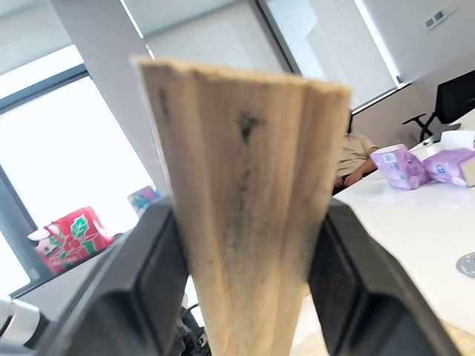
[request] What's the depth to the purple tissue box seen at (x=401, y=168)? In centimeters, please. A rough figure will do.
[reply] around 59 centimeters
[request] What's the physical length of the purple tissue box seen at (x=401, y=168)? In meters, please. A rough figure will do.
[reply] around 0.13 meters
